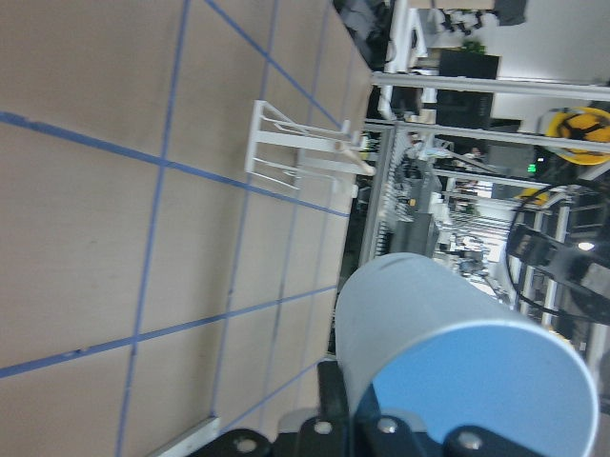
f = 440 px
Query: How far from the camera would you say the surface at x=302, y=360 is in centimetres? Round it. Answer in a sentence.
Result: The camera is separated from the surface at x=302, y=360 by 129 cm.
Query: Looking at this photo, what's the depth of the surface at x=10, y=346 in centimetres? Round it. Answer in a sentence.
Result: In this image, the depth of the surface at x=10, y=346 is roughly 43 cm.
Query: Range to the surface at x=396, y=432 in centimetres? Round it. Answer in a sentence.
Result: The surface at x=396, y=432 sits 11 cm from the camera.
Query: I'd like to know which is nearer the camera: the surface at x=589, y=309 or the surface at x=478, y=355. Answer in a sentence.
Result: Between the surface at x=478, y=355 and the surface at x=589, y=309, the nearer to the camera turns out to be the surface at x=478, y=355.
